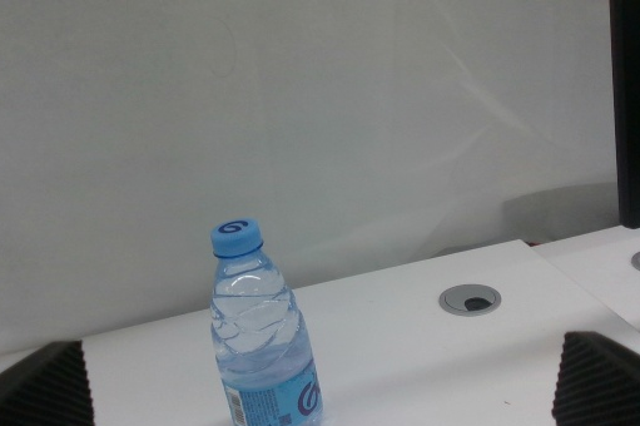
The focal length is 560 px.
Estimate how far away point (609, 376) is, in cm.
9.9
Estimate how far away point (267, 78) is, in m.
0.571
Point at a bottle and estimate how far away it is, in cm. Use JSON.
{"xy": [259, 333], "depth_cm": 37.2}
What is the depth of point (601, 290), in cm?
56.7
